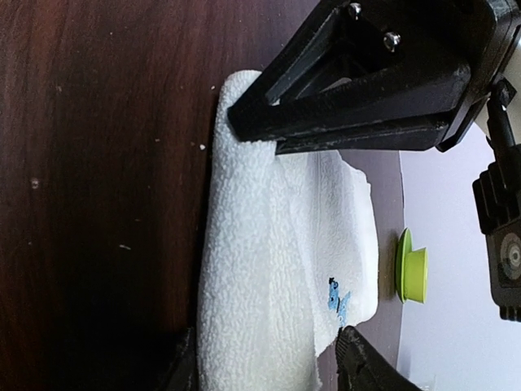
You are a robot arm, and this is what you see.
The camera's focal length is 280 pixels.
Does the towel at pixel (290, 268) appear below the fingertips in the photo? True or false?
False.

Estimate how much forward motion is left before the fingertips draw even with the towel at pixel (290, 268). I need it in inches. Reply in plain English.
The fingertips would draw level with the towel at pixel (290, 268) after a forward move of 0.7 in.

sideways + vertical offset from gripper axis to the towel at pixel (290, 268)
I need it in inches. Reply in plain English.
In the gripper's own frame, pointing the fingers straight at the towel at pixel (290, 268) calls for a shift of 0.3 in to the right and 0.9 in up.

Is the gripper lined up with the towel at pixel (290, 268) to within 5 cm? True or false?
True.

